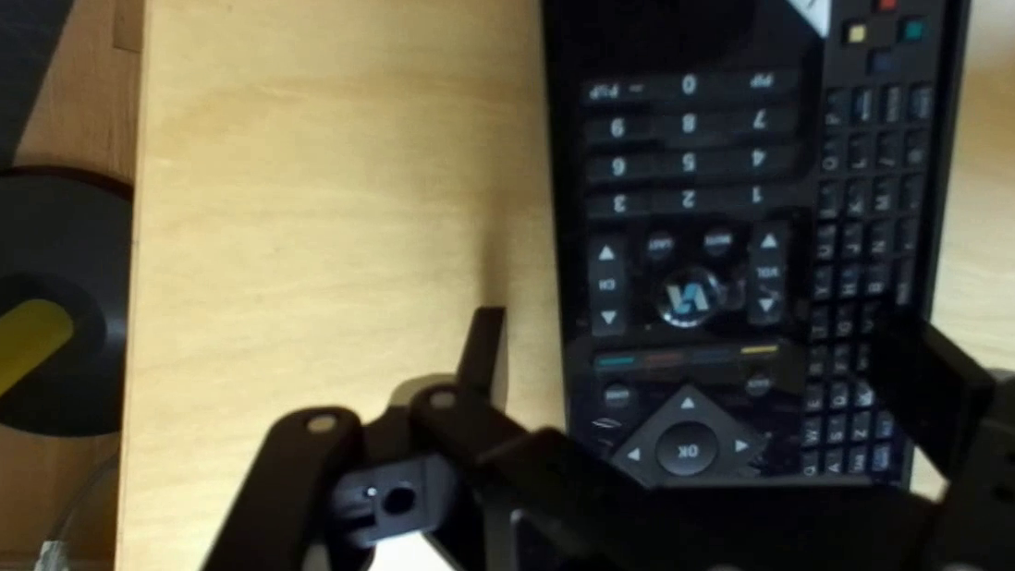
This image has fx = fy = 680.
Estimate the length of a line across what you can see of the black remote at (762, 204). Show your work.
Physical size ≈ 8.3 cm
Opposite edges: (553, 209), (943, 200)
Size in pixels = √((943 − 553)² + (209 − 200)²) = 390 px
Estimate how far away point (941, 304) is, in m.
0.19
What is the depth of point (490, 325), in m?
0.14
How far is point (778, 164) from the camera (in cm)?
13.8
